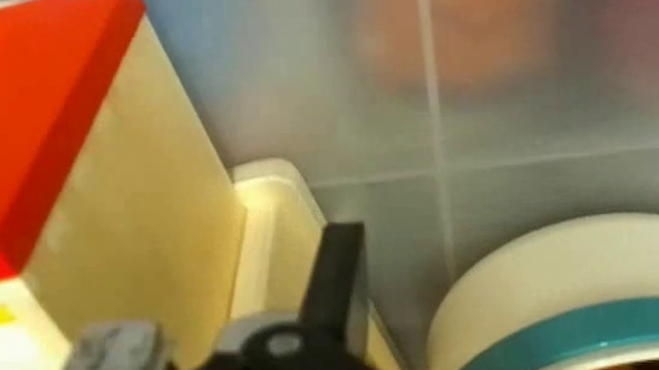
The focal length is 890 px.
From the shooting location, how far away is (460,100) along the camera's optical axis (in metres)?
0.254

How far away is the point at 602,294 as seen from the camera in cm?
25.5

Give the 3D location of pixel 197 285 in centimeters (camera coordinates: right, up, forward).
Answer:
(-3.1, -2.4, 22.1)

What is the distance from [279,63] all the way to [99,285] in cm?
9.3

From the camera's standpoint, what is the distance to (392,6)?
9.17 inches

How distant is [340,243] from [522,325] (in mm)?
128

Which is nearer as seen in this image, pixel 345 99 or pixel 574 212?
pixel 345 99

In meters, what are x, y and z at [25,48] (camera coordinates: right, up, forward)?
(-0.065, 0.030, 0.202)

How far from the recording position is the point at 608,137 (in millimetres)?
261

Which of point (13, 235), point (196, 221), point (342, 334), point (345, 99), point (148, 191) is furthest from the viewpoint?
point (345, 99)

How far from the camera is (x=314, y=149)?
10.50 inches

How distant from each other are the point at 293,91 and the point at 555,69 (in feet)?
0.245

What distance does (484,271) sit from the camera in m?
0.282

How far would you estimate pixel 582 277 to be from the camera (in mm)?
261

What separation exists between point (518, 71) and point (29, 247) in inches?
5.61

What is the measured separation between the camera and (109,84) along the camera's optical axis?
0.197 m

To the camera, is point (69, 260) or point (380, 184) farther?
point (380, 184)

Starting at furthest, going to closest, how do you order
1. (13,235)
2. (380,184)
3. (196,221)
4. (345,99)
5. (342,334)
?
(380,184) → (345,99) → (196,221) → (13,235) → (342,334)

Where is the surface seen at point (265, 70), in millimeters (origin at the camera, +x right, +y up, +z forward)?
(-17, 32, 248)

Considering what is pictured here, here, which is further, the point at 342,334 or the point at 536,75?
the point at 536,75

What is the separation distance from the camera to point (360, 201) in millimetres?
280

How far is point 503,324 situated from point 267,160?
3.37 inches

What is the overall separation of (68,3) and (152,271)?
2.61 inches
